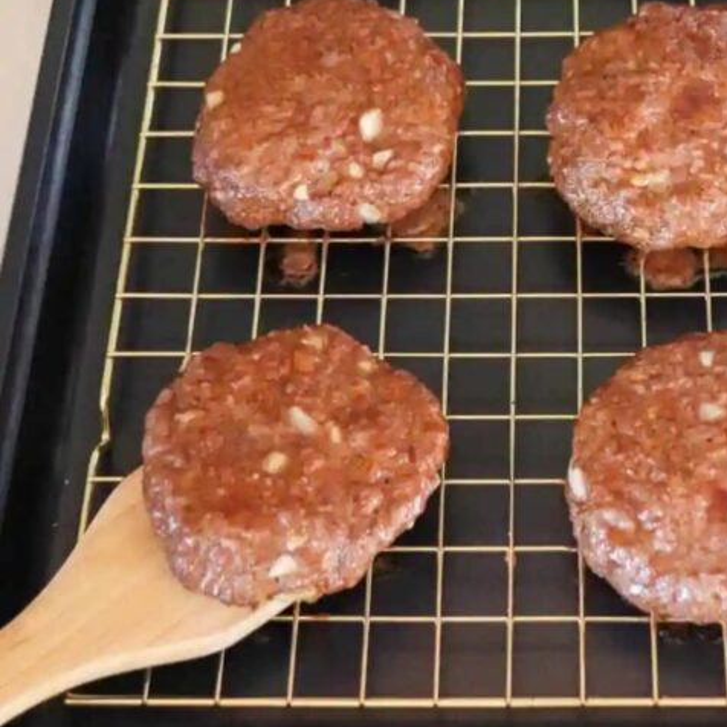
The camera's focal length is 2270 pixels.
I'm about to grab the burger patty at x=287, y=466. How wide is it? roughly 8.1 centimeters
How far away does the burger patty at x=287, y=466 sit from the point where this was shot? roughly 70.2 centimeters
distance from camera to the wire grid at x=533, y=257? roughly 76.3 centimeters
